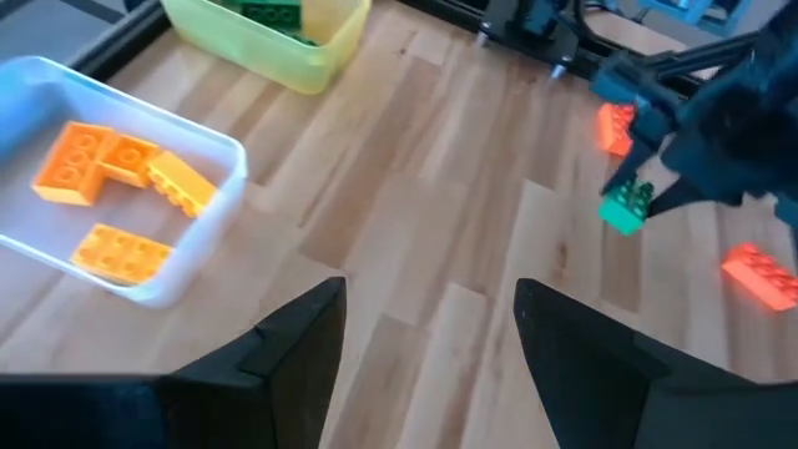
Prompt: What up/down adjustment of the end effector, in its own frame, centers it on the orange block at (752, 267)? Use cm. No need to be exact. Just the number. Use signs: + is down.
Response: 12

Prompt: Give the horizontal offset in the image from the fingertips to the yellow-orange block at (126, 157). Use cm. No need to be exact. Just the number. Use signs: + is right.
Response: -23

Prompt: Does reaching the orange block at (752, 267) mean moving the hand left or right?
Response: right

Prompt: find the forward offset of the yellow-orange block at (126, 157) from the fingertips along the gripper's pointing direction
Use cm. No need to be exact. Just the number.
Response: 22

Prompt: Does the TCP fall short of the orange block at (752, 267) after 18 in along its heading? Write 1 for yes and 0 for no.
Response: 0

